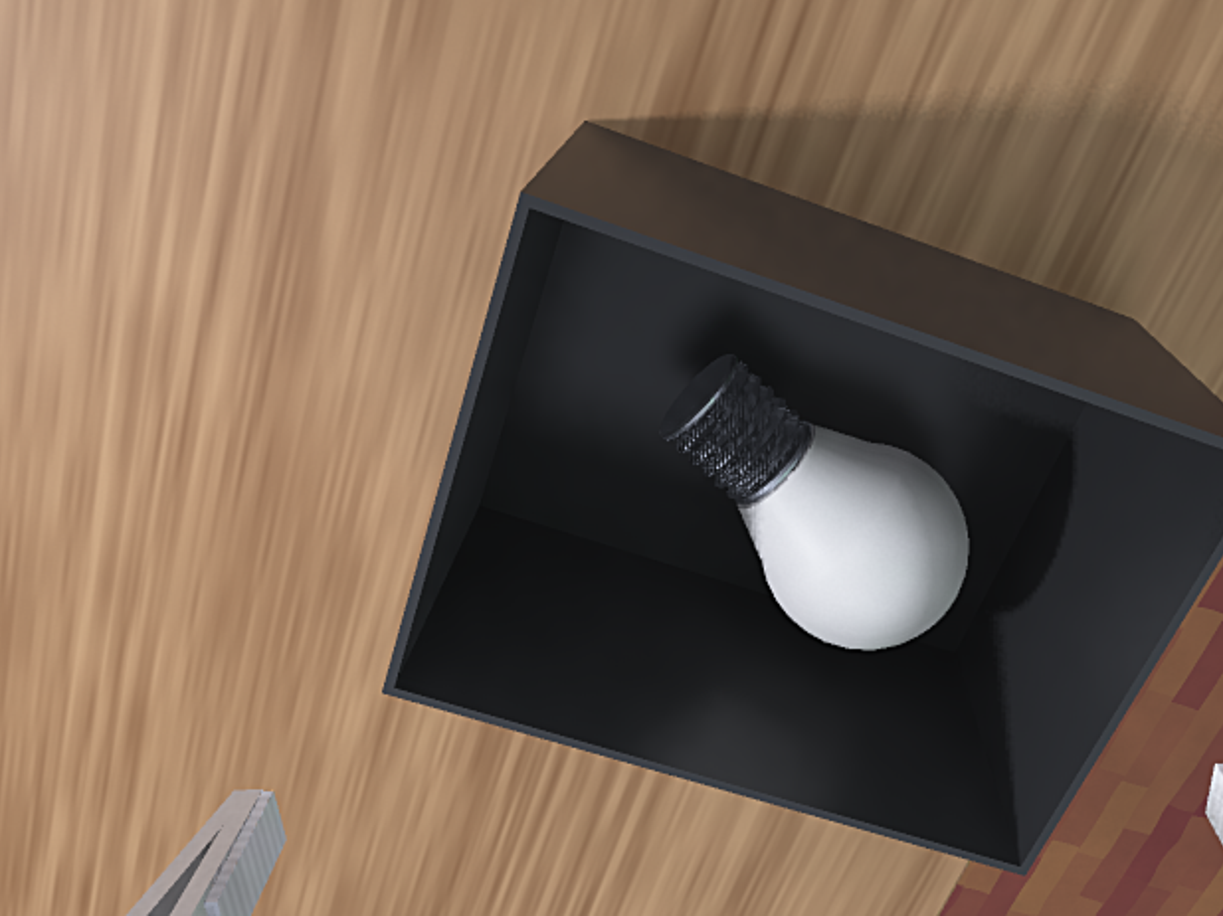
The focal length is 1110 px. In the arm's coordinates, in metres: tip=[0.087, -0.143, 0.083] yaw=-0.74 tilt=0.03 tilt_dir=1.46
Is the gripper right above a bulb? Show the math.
Bulb: pixel (826, 511)
Where the gripper would land: (741, 343)
Error right in the picture ≈ 0.018 m
Error up in the picture ≈ -0.026 m
Picture right, in the arm's axes = (cos(yaw), sin(yaw)) = (cos(-0.74), sin(-0.74)) = (0.738, -0.674)
Picture up, in the arm's axes = (-sin(yaw), cos(yaw)) = (0.674, 0.738)
Move = error right × picture right + error up × picture up = 0.018 × (0.738, -0.674) + (-0.026) × (0.674, 0.738) = (-0.004, -0.031) m
Target = tip + move = (0.087, -0.143) + (-0.004, -0.031) = (0.083, -0.174) m
Length of the move = √((-0.004)² + (-0.031)²) = 0.031 m
Lined up (within 0.02 m)? 0.031 ≥ 0.02, so no
